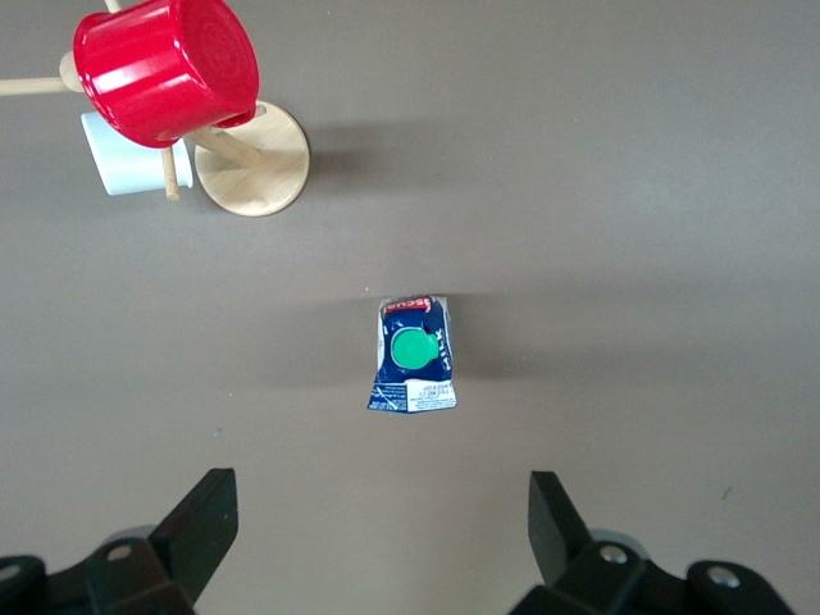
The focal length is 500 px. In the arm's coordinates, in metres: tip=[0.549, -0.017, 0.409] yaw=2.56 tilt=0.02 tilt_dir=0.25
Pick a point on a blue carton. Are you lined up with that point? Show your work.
Blue carton: pixel (414, 377)
Spot straight below the gripper: (404, 364)
Offset right in the image ≈ 0.007 m
Offset up in the image ≈ -0.011 m
Image right, in the arm's axes = (cos(yaw), sin(yaw)) = (cos(2.56), sin(2.56)) = (-0.836, 0.549)
Image up, in the arm's axes = (-sin(yaw), cos(yaw)) = (-0.549, -0.836)
Move = offset right × image right + offset up × image up = 0.007 × (-0.836, 0.549) + (-0.011) × (-0.549, -0.836) = (0.000, 0.013) m
Goal = tip + move = (0.549, -0.017) + (0.000, 0.013) = (0.549, -0.004) m
Distance to move = √(0.000² + 0.013²) = 0.013 m
Lined up (within 0.02 m)? 0.013 < 0.02, so yes
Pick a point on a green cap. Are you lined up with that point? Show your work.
Green cap: pixel (414, 346)
Spot straight below the gripper: (404, 364)
Offset right in the image ≈ 0.008 m
Offset up in the image ≈ 0.014 m
Image right, in the arm's axes = (cos(yaw), sin(yaw)) = (cos(2.56), sin(2.56)) = (-0.836, 0.549)
Image up, in the arm's axes = (-sin(yaw), cos(yaw)) = (-0.549, -0.836)
Move = offset right × image right + offset up × image up = 0.008 × (-0.836, 0.549) + 0.014 × (-0.549, -0.836) = (-0.014, -0.007) m
Goal = tip + move = (0.549, -0.017) + (-0.014, -0.007) = (0.535, -0.024) m
Distance to move = √((-0.014)² + (-0.007)²) = 0.016 m
Lined up (within 0.02 m)? 0.016 < 0.02, so yes
